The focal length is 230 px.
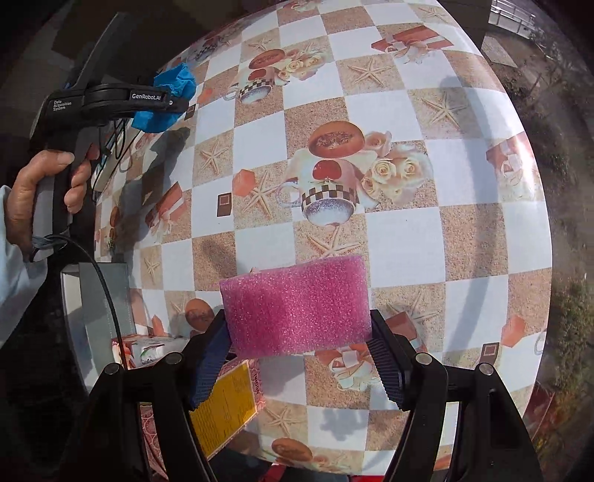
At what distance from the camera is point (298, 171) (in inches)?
8.19

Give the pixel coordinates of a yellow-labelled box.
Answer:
[226, 408]

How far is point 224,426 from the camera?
0.15 metres

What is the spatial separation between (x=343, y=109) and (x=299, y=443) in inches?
14.57

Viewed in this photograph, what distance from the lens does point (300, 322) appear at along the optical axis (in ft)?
0.32

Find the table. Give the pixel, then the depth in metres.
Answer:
(408,241), 0.175 metres

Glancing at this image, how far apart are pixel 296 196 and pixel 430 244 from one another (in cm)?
12.7

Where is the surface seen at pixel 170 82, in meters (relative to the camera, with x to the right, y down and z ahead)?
(-0.154, -0.205, 0.184)

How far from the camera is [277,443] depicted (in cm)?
21.0

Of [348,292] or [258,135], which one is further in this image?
[258,135]

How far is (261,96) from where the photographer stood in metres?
0.22

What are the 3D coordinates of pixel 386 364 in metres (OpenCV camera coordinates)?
(0.035, 0.044, 0.079)

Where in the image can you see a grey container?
(96, 304)

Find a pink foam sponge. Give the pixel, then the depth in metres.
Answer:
(297, 307), 0.099 metres

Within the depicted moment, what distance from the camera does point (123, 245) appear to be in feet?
1.06

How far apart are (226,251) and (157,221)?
14.0cm

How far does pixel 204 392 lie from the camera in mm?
68

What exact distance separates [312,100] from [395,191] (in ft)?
0.43

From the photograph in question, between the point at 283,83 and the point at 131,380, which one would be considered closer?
the point at 131,380

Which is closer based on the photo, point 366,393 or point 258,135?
point 366,393

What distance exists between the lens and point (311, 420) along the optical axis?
0.662 ft
